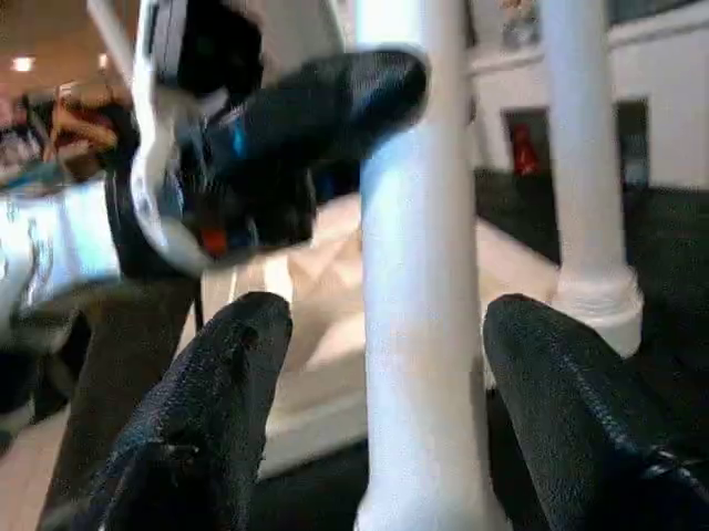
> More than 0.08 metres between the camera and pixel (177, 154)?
Yes.
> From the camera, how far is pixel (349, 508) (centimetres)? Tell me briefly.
The camera is separated from pixel (349, 508) by 28.0 centimetres.
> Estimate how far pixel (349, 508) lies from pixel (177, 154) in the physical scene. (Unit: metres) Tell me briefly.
Straight-line distance, pixel (177, 154) to pixel (349, 508): 0.238 metres.
